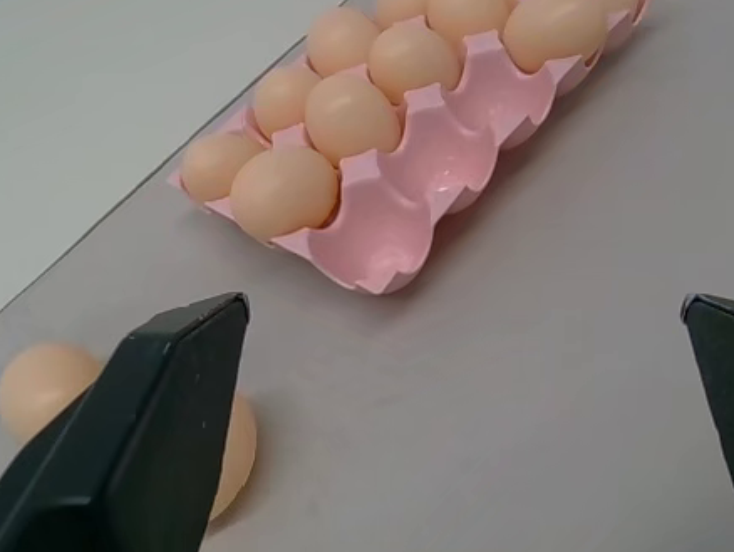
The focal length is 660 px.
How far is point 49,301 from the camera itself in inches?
13.08

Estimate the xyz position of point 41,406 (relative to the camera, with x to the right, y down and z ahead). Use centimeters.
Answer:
(-11.6, 4.7, 24.2)

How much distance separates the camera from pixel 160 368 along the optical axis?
0.072 meters

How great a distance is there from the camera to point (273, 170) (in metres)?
0.272

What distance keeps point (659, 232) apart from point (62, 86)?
42.2cm

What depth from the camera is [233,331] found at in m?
0.099

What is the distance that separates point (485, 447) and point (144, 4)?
18.84 inches

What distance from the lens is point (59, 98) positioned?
18.63 inches

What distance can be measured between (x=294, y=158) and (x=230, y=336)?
187 millimetres

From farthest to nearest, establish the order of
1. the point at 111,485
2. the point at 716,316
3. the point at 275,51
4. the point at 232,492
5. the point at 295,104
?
the point at 275,51 > the point at 295,104 > the point at 232,492 > the point at 716,316 > the point at 111,485

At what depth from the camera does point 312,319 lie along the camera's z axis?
27.3 cm

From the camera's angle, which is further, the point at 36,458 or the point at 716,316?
the point at 716,316

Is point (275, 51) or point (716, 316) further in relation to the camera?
point (275, 51)

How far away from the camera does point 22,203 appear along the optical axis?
0.397 metres

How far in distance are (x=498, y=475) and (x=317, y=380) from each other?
0.079 m

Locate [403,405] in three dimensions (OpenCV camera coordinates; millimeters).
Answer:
(13, 45, 232)

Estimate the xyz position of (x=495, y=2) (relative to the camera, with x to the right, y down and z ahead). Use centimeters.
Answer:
(6.2, -13.2, 31.7)

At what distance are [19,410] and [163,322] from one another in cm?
19.0

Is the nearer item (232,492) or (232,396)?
(232,396)

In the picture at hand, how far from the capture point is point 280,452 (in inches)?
9.26

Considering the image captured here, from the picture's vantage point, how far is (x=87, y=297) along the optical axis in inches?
12.82

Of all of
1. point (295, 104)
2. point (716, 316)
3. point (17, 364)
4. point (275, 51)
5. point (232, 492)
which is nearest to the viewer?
point (716, 316)

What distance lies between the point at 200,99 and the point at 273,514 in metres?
0.282
